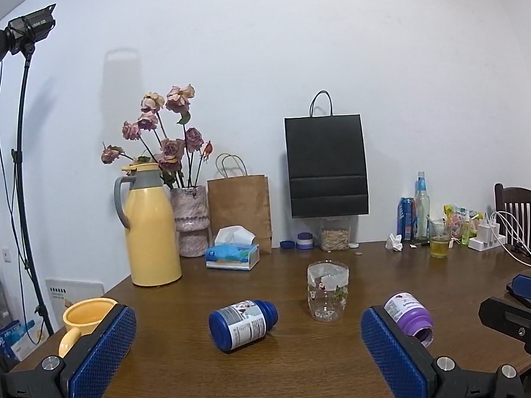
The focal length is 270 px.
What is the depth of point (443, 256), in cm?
66.6
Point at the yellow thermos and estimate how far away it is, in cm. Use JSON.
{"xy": [151, 226], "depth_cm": 62.2}
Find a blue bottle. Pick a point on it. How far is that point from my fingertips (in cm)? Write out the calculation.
Where the fingertips would meet: at (246, 298), depth ~ 13.1 cm
Blue bottle: at (243, 324), depth ~ 36.0 cm
Ahead = object depth - fingertip depth = 36.0 - 13.1 = 22.9 cm
Right of the fingertips ~ -0.5 cm
Down from the fingertips ~ 9.9 cm
Total distance = sqrt(ahead**2 + right**2 + down**2) = sqrt(22.9**2 + (-0.5)**2 + 9.9**2) = 25.0 cm
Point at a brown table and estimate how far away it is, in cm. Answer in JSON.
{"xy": [292, 386], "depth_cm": 28.4}
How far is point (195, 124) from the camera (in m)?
0.921
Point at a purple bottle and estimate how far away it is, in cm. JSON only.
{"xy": [409, 316], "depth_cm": 30.5}
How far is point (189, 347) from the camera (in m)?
0.381
